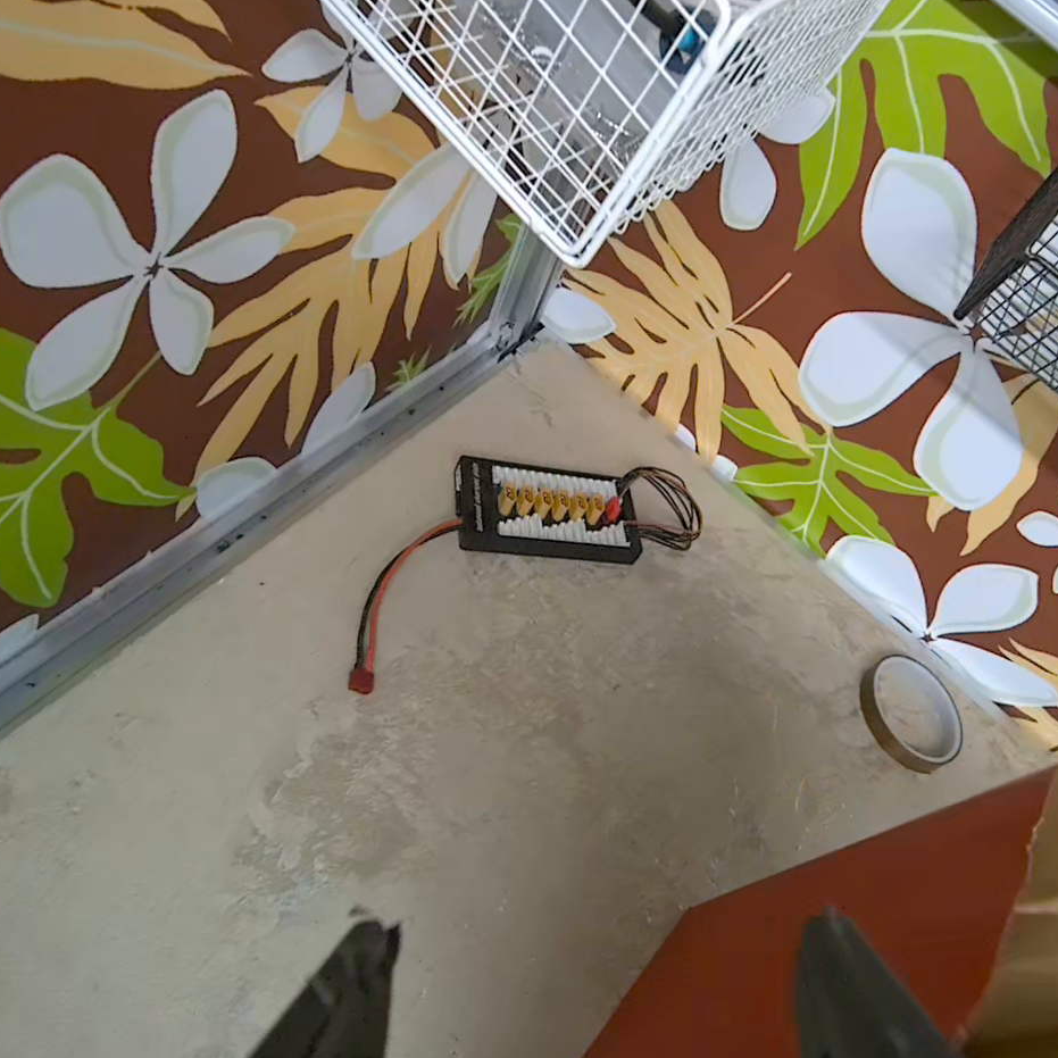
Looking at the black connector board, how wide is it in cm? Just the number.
6.7
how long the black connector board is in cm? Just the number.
13.5
